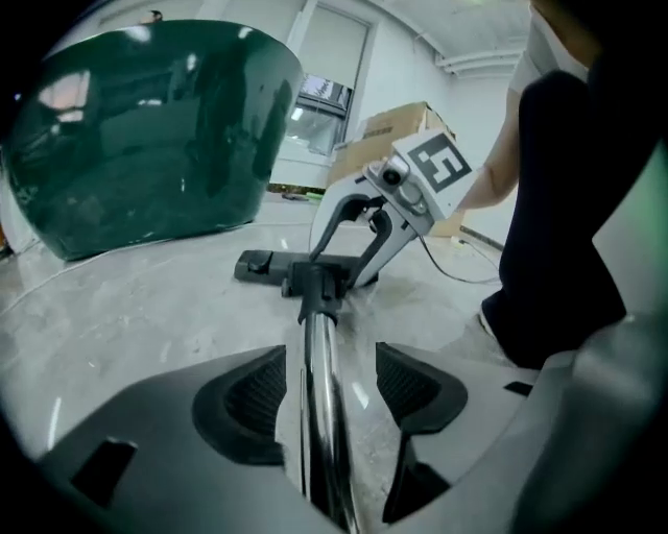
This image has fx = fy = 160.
Pixel (227,293) is at a depth of 21.4cm.
For pixel (450,176) versus the nozzle at pixel (256,266), the deeper object is the nozzle at pixel (256,266).
Depth-wise, of pixel (400,189) and pixel (221,239), the nearer is pixel (400,189).
Seen from the camera, of pixel (291,134) and pixel (252,153) the further one is pixel (291,134).
The camera's distance to pixel (390,236) comes out to 16.6cm.
